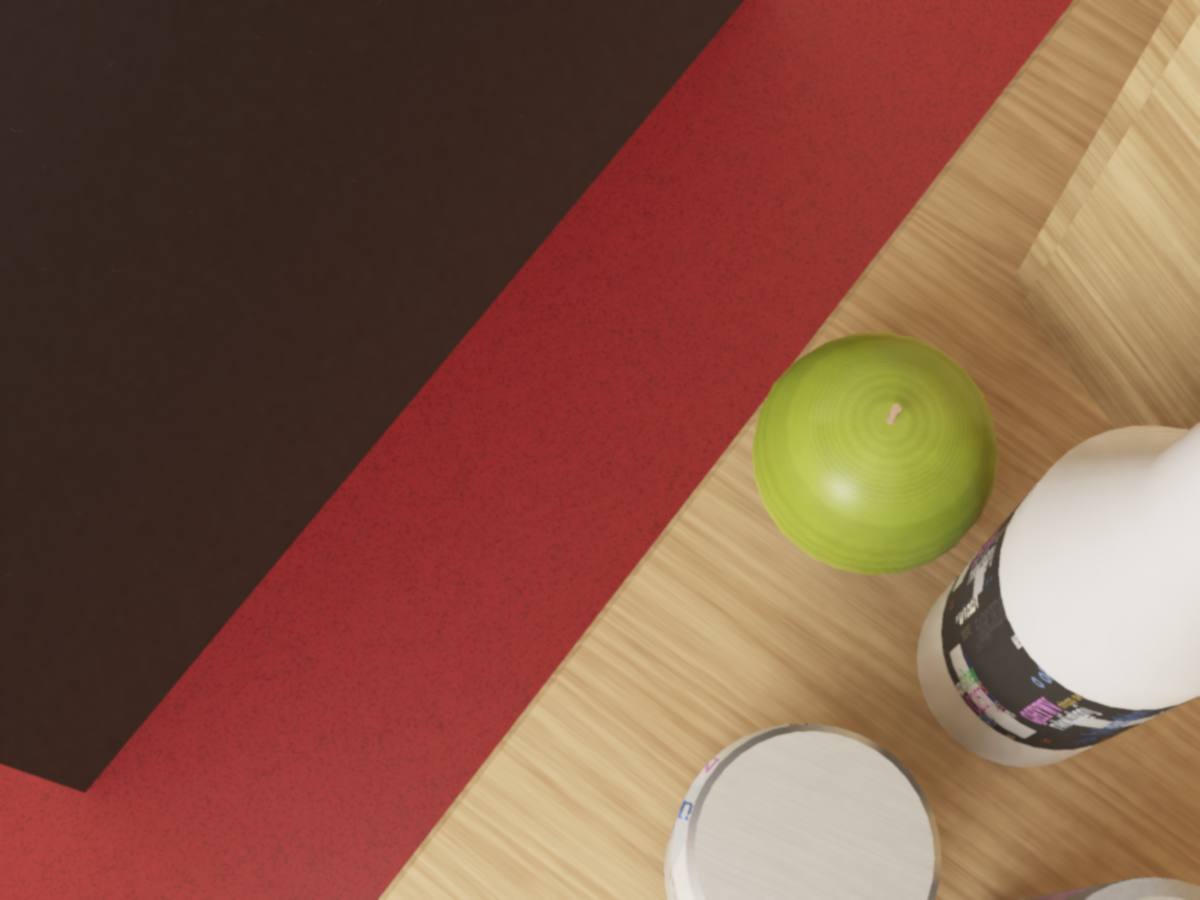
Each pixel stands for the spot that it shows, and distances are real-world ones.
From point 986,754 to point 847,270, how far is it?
1033 mm

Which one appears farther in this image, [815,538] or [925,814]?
[815,538]

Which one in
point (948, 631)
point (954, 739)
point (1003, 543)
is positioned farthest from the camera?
point (954, 739)

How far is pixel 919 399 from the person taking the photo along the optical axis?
47.2 cm

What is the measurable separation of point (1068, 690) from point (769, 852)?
78mm

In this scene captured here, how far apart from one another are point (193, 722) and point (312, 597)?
0.135 m

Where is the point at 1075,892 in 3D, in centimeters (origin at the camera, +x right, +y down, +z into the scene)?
(10.7, 9.9, 39.4)

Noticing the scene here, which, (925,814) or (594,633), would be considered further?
(594,633)

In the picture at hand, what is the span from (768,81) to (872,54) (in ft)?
0.317

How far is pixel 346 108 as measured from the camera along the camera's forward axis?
1014mm

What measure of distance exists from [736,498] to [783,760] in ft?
0.426

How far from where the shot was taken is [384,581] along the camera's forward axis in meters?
1.425

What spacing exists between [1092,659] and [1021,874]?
0.146 metres

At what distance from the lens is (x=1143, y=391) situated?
0.504 metres

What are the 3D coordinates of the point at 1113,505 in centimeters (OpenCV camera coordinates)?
(10.3, 1.1, 35.3)

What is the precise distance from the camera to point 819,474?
0.473 metres

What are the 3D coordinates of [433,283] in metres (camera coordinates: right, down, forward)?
(-0.126, -0.126, 1.333)

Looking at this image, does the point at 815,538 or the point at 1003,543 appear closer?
the point at 1003,543

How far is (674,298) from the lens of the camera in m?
1.494

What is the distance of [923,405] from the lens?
0.472 m

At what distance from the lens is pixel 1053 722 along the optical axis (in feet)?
1.414

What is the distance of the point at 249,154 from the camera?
0.947 metres

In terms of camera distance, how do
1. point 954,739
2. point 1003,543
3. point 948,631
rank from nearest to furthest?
point 1003,543
point 948,631
point 954,739
